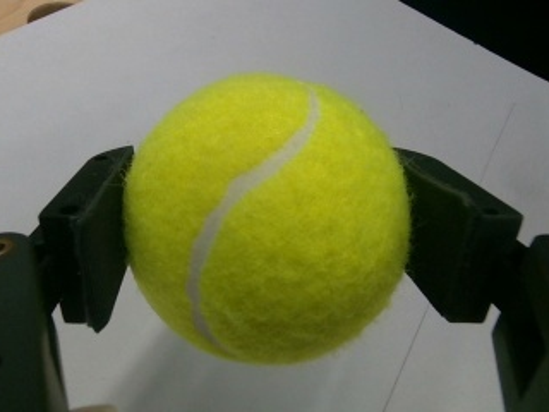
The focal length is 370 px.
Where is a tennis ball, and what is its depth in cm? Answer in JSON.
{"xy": [266, 201], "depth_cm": 7.2}
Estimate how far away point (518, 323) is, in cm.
7.1
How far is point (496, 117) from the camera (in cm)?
29.2
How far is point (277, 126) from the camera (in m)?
0.076
